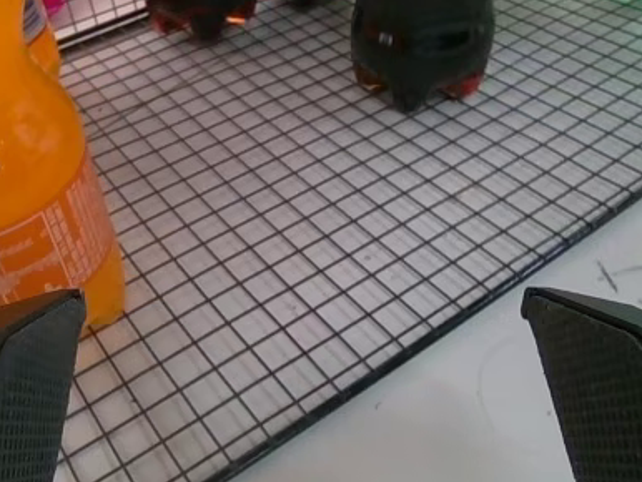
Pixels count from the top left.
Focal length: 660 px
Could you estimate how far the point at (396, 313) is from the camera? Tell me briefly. The camera sees the point at (396, 313) at a depth of 0.219 m.
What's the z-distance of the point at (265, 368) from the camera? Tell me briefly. Seen from the camera, the point at (265, 368) lies at a depth of 0.203 m.
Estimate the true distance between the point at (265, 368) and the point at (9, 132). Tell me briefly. The straight-line distance between the point at (265, 368) and the point at (9, 132) is 0.102 m.
